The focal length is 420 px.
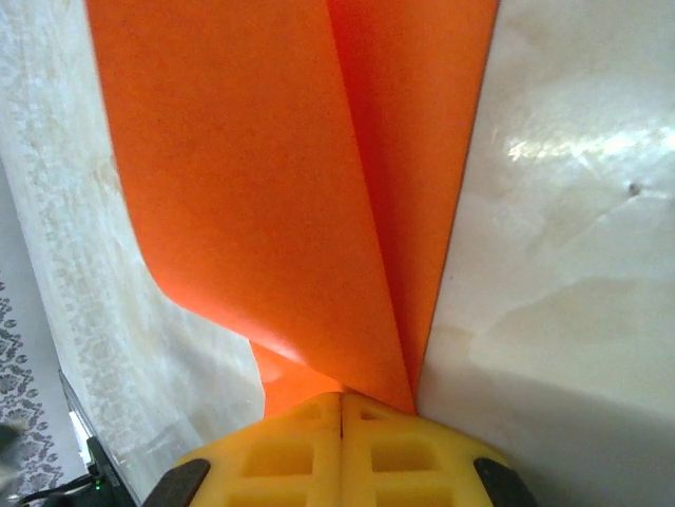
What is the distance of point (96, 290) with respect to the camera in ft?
0.918

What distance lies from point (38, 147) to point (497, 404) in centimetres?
37.3

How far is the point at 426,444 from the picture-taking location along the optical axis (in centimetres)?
6.9

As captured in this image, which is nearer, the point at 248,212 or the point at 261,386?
the point at 248,212

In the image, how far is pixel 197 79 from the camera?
2.56 inches

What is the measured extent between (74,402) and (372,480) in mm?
683

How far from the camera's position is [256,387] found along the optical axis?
0.420 ft

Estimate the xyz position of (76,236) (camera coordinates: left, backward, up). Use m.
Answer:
(0.182, -0.286, 0.015)

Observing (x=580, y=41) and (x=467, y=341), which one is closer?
(x=580, y=41)

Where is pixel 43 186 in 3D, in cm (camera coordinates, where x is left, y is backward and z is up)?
(24.5, -34.2, 6.0)

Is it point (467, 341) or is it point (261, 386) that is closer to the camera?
point (467, 341)

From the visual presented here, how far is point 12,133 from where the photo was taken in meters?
0.405

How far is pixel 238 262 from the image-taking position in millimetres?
76

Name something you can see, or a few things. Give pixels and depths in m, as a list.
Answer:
- folded layers [274,190]: 0.070 m

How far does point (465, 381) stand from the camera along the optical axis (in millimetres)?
68

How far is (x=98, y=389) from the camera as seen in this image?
385 millimetres

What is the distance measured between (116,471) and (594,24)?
0.539 metres

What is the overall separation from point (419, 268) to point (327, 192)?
20 mm
